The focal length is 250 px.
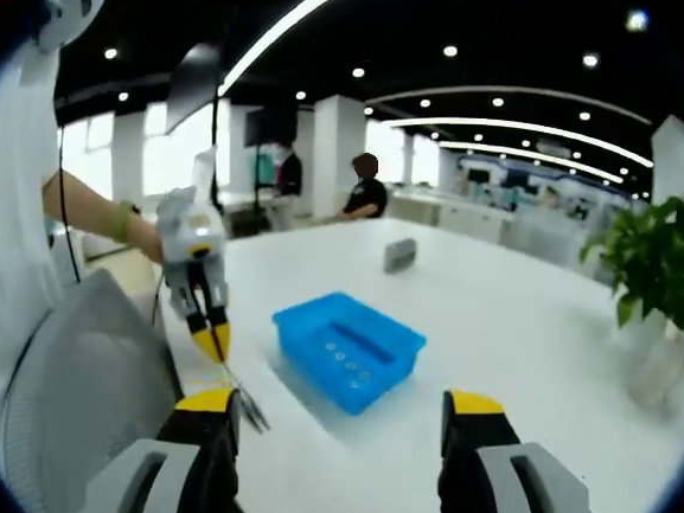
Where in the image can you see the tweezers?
[243,404]

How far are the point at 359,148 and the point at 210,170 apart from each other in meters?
3.670

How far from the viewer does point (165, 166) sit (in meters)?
3.182

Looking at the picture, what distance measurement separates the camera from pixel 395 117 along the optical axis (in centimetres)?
497.0

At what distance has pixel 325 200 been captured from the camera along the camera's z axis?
4231 millimetres

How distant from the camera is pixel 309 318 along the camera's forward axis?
359 mm

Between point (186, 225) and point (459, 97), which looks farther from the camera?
point (459, 97)

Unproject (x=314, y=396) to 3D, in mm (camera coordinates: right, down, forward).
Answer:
(-31, 159, 253)

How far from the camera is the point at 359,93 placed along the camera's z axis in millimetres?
3821

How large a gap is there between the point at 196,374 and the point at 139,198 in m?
4.315

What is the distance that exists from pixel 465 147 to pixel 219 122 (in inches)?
212.33

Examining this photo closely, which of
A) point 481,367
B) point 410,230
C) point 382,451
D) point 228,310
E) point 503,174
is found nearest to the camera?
point 382,451

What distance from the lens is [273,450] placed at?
0.584 feet

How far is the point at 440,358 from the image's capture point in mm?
318

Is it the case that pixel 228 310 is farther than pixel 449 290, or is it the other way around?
pixel 449 290

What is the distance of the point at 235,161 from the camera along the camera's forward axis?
3960 mm

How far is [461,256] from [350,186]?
3.585m

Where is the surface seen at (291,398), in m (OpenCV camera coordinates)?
(-0.057, 0.160, 0.246)

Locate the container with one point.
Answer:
(347, 348)
